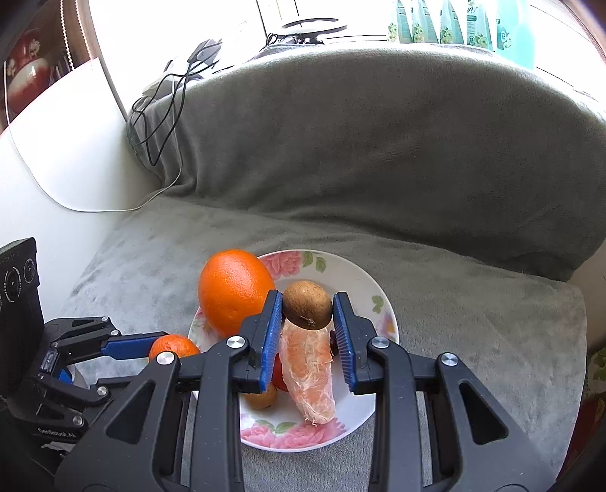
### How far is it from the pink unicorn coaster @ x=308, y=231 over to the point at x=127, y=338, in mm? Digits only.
not visible

### Next: the point at x=384, y=325 or the point at x=125, y=270, which is closer to the camera?
point at x=384, y=325

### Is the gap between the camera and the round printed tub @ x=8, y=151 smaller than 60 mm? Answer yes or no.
not found

### Between the brown fruit @ x=307, y=305 and the point at x=182, y=240, what's the distance, in mm? Digits only.
278

### Locate the peeled segment and estimate the distance from the camera (mm).
x=309, y=373, 131 mm

### how far away is the point at x=452, y=360 from the camera in this shot
Give it in mm. Digits only.
64

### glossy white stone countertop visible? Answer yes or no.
no

